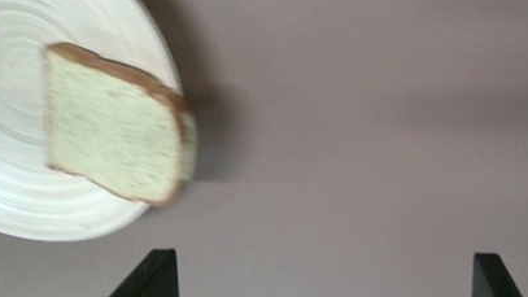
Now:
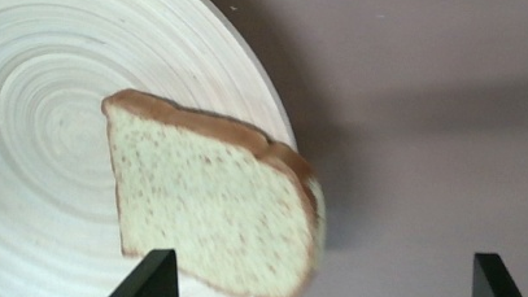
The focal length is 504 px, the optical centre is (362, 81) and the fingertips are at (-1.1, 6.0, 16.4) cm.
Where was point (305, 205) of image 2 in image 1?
[178, 129]
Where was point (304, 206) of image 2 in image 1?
[177, 130]
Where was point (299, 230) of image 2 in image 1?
[173, 147]
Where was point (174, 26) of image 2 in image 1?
out of view
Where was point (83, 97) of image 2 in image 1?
[29, 45]
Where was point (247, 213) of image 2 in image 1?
[138, 135]
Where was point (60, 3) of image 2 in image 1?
out of view
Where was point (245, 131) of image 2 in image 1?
[143, 76]
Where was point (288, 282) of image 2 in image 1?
[163, 187]
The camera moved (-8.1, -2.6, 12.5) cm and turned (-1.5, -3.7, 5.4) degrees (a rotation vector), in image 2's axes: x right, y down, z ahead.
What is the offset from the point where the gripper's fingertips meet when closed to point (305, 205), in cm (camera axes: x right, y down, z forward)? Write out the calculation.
Match in image 1: (178, 129)
Lens distortion: small
Corrected for the turn = (178, 129) rotated by (1.5, 3.7, -5.4) degrees = (219, 130)
Parallax in x = 219 - 305 = -86 px
Pixels from centre = 219 - 362 = -143 px
Depth = (focal length · move right - pixels from centre · move ahead) / parallax = (504 · (-8.1) - (-143) · 12.5) / (-86) = (-4082.4 - (-1787.5)) / (-86) = -2294.9 / (-86) = 26.7 cm
Right of the camera = (x - centre x) · depth / focal length = (305 - 362) · 26.7 / 504 = -3.0 cm
Down from the camera = (y - centre y) · depth / focal length = (205 - 81) · 26.7 / 504 = 6.6 cm
Offset = (right, down, depth) - fingertips = (-3.0, 6.6, 26.7) - (-1.1, 6.0, 16.4) = (-1.9, 0.6, 10.3) cm
If I closed now, would that point be between the fingertips? no
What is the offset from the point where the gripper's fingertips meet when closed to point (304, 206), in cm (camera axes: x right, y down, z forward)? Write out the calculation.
Match in image 1: (177, 130)
Lens distortion: small
Corrected for the turn = (177, 130) rotated by (1.5, 3.7, -5.4) degrees = (218, 131)
Parallax in x = 218 - 304 = -86 px
Pixels from centre = 218 - 362 = -144 px
Depth = (focal length · move right - pixels from centre · move ahead) / parallax = (504 · (-8.1) - (-144) · 12.5) / (-86) = (-4082.4 - (-1800)) / (-86) = -2282.4 / (-86) = 26.5 cm
Right of the camera = (x - centre x) · depth / focal length = (304 - 362) · 26.5 / 504 = -3.0 cm
Down from the camera = (y - centre y) · depth / focal length = (206 - 81) · 26.5 / 504 = 6.6 cm
Offset = (right, down, depth) - fingertips = (-3.0, 6.6, 26.5) - (-1.1, 6.0, 16.4) = (-1.9, 0.6, 10.1) cm
If I closed now, would that point be between the fingertips? no
